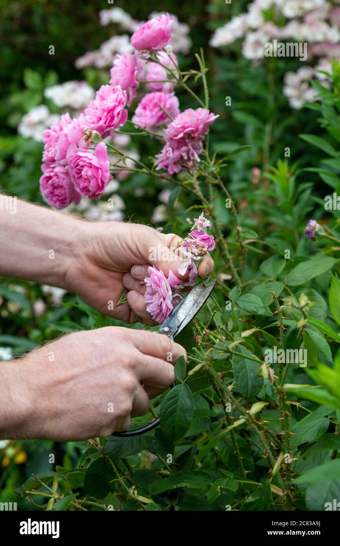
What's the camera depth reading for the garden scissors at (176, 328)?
31.1 in
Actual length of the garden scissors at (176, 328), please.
6.6 in
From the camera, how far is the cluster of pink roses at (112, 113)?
35.2 in
